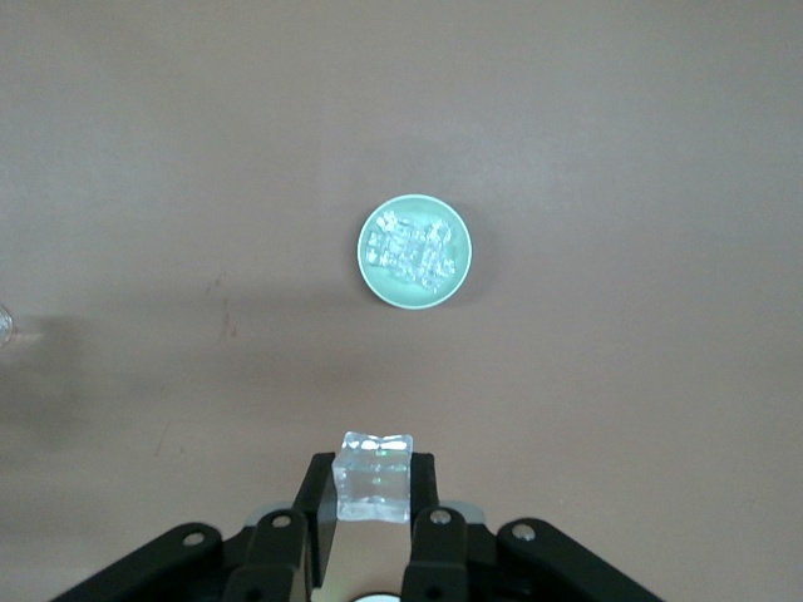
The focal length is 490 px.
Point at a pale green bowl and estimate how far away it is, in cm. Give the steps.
Pixel: (417, 207)
Edges: (414, 195), (414, 309)
Span in pixels = 309 − 195 = 114 px
Physical span ≈ 13.6 cm
Distance = focal length × physical span ÷ span in pixels = 490 × 13.6 ÷ 114 = 58.5 cm
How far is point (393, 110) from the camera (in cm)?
59.8
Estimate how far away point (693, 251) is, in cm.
62.0
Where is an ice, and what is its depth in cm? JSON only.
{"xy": [372, 464], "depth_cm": 15.1}
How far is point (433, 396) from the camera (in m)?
0.661
